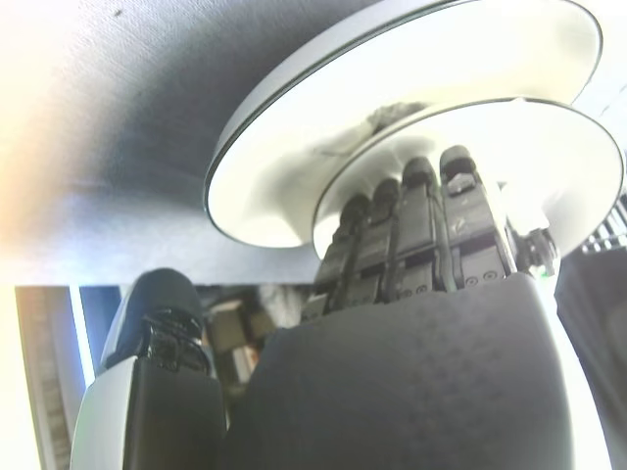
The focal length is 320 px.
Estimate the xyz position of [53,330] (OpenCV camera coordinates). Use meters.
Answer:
(-0.366, 0.105, 0.412)

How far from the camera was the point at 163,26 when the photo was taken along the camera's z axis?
3.90 inches

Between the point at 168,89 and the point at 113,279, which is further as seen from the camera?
the point at 113,279

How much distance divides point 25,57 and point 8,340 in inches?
17.35

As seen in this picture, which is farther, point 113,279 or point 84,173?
point 113,279

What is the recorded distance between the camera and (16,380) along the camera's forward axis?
0.36 metres

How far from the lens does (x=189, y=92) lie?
0.406 feet

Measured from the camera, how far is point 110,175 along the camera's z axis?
5.85 inches

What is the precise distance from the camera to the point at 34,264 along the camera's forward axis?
0.626 feet

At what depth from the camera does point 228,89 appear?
129mm

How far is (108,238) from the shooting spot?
0.19 m

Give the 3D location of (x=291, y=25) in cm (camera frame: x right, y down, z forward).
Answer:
(-1.5, -7.9, 11.3)

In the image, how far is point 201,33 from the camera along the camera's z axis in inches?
4.15

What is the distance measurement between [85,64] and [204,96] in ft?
0.13

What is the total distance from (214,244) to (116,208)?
3.54 inches

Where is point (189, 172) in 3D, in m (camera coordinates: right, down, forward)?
(-0.075, -0.040, 0.167)

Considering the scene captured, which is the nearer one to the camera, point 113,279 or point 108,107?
point 108,107

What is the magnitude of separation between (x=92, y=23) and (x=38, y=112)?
0.04m

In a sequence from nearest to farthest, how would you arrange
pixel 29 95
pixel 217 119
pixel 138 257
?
1. pixel 29 95
2. pixel 217 119
3. pixel 138 257

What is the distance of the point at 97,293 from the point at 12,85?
0.47m

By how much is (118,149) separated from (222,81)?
0.180 ft

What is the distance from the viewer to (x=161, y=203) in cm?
18.1

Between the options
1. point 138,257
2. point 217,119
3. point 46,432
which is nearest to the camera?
point 217,119
